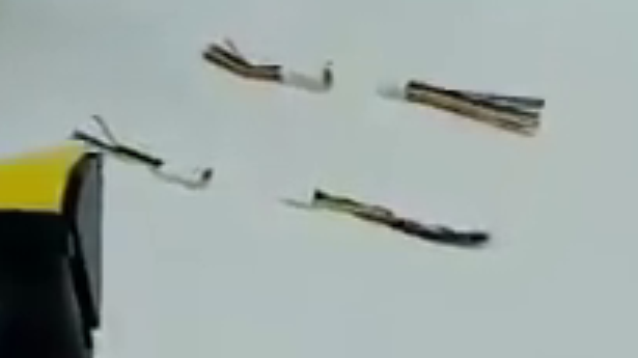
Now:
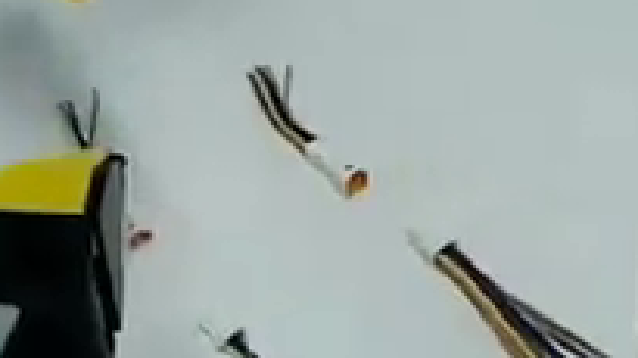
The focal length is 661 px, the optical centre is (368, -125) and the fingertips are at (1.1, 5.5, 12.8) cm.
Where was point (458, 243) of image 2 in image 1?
[415, 80]
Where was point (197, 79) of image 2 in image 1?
[161, 78]
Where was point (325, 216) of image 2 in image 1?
[311, 109]
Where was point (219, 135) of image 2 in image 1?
[206, 103]
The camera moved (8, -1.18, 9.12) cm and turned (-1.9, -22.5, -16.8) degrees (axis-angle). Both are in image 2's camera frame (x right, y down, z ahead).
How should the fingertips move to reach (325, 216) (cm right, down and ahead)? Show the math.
Match in image 1: (311, 109)
Lens distortion: significant, but it mostly cancels in the depth
With the camera's turn undone = (311, 109) rotated by (1.9, 22.5, 16.8) degrees = (508, 102)
Disparity in x = 508 - 325 = 183 px
Pixels from centre = 508 - 368 = 140 px
Depth = (focal length * move right - pixels from centre * move ahead) / disparity = (661 * 8 - 140 * 9.12) / 183 = (5288 - 1276.8) / 183 = 4011.2 / 183 = 21.9 cm
Right of the camera ≈ -1.6 cm
Down from the camera ≈ 12.5 cm
From the fingertips = (right, down, depth) - fingertips = (-1.6, 12.5, 21.9) - (1.1, 5.5, 12.8) = (-2.7, 7.0, 9.1) cm
Is that point where the fingertips would close? no
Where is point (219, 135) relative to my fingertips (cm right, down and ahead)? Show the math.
Match in image 1: (206, 103)
Lens distortion: significant, but it mostly cancels in the depth
With the camera's turn undone = (206, 103) rotated by (1.9, 22.5, 16.8) degrees = (413, 55)
Disparity in x = 413 - 219 = 194 px
Pixels from centre = 413 - 368 = 45 px
Depth = (focal length * move right - pixels from centre * move ahead) / disparity = (661 * 8 - 45 * 9.12) / 194 = (5288 - 410.4) / 194 = 4877.6 / 194 = 25.1 cm
Right of the camera ≈ -6.1 cm
Down from the camera ≈ 10.7 cm
From the fingertips = (right, down, depth) - fingertips = (-6.1, 10.7, 25.1) - (1.1, 5.5, 12.8) = (-7.2, 5.2, 12.3) cm
Is that point where the fingertips would close? no
